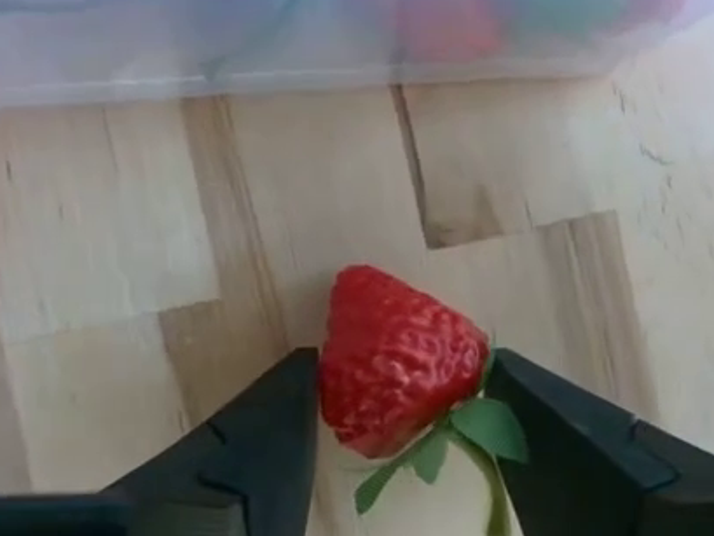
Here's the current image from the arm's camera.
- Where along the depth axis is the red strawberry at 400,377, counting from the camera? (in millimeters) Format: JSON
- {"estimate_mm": 96}
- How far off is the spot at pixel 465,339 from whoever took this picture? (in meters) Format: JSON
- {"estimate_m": 0.103}
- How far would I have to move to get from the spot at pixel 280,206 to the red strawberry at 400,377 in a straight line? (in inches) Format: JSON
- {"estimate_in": 1.8}
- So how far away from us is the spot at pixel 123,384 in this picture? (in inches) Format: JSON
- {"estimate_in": 4.5}
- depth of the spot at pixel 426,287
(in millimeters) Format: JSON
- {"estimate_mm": 121}
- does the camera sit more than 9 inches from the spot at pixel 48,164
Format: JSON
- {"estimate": false}
